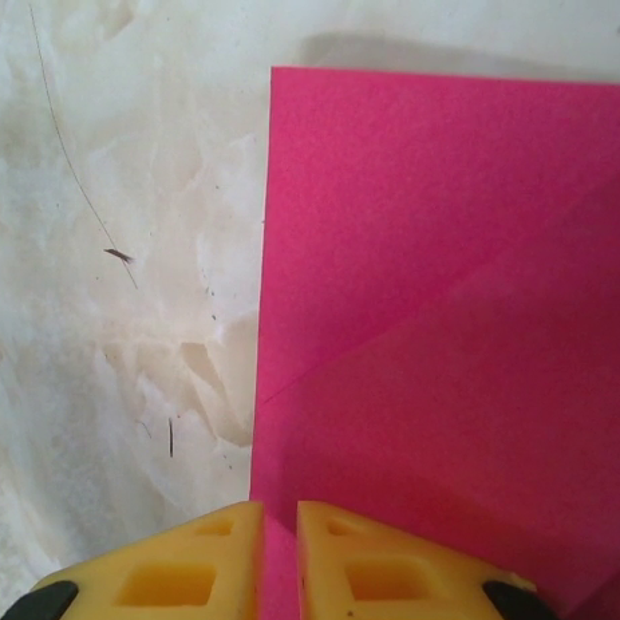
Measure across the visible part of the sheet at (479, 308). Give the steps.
Real size ≈ 5.9 cm
Opposite edges: (479, 78), (479, 556)
Size in the image = 556 - 78 = 478 px
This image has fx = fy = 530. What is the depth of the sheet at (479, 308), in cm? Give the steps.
Distance from the camera = focal length * real size / size in the image = 530 * 5.9 / 478 = 6.5 cm
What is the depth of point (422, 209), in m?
0.07
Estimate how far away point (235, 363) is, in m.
0.10
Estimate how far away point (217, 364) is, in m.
0.10
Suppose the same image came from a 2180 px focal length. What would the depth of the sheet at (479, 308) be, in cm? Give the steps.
Distance from the camera = focal length * real size / size in the image = 2180 * 5.9 / 478 = 26.9 cm
